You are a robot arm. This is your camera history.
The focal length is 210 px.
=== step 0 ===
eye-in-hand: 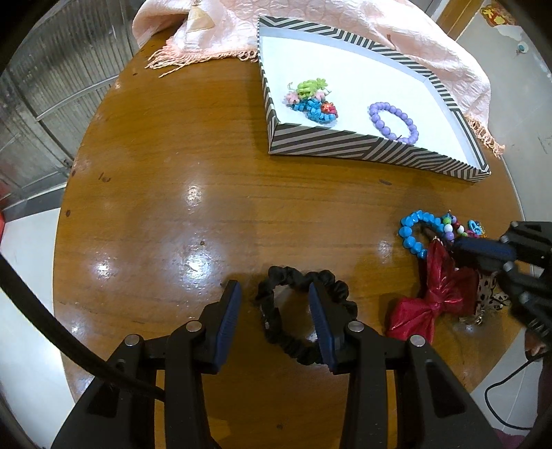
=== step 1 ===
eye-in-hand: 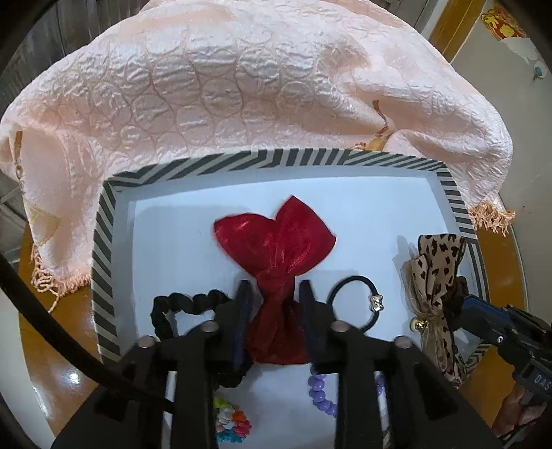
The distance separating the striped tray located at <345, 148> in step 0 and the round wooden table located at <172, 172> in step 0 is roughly 0.131 metres.
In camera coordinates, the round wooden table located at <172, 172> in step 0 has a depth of 0.140 metres.
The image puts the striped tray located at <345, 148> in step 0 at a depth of 0.147 metres.
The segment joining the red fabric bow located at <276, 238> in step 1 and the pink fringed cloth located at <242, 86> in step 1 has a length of 0.106 metres.
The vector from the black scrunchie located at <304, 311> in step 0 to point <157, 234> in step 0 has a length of 0.110 metres.
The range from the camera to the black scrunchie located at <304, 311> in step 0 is 0.130 metres.
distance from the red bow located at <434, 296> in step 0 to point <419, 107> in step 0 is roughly 0.267 metres
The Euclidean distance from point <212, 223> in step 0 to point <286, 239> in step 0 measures 0.051 metres.
